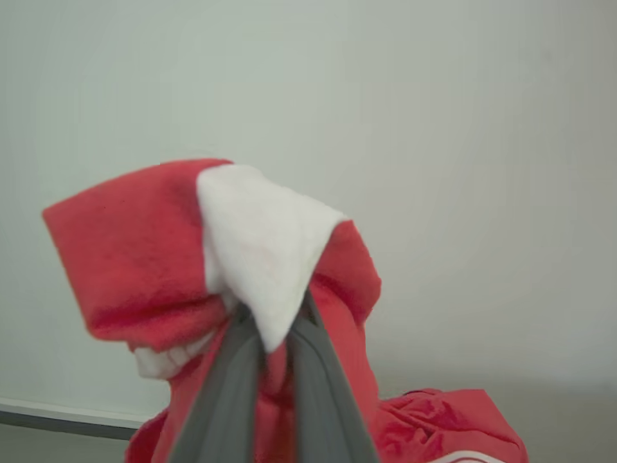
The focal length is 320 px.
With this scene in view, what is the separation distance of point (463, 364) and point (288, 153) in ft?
1.640

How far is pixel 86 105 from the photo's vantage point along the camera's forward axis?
1.398 ft

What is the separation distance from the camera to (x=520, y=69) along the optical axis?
464 millimetres

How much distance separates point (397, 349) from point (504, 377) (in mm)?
230

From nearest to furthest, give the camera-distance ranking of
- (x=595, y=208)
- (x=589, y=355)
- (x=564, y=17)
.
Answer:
1. (x=564, y=17)
2. (x=595, y=208)
3. (x=589, y=355)

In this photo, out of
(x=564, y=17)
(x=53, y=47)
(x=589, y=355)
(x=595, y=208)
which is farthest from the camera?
(x=589, y=355)

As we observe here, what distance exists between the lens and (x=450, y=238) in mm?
522

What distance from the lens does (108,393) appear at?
54.8 centimetres

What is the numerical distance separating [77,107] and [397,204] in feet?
1.604

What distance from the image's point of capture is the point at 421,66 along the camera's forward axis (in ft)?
1.488

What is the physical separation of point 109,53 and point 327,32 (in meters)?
0.295

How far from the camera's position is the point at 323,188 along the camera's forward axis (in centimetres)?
48.5

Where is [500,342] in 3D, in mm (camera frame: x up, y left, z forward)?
(-203, -352, 582)

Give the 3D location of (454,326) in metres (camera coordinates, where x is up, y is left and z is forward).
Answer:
(-0.170, -0.259, 0.566)

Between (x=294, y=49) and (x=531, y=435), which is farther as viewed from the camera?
(x=531, y=435)

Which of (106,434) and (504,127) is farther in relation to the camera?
(106,434)

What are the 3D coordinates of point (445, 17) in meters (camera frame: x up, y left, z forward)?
(0.283, -0.179, 0.440)

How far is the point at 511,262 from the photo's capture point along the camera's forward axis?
1.773 ft

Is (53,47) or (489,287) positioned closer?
(53,47)

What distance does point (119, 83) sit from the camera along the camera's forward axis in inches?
16.72

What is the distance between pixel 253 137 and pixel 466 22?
32.4 centimetres

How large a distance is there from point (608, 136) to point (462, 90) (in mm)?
246

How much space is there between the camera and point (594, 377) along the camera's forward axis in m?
0.624
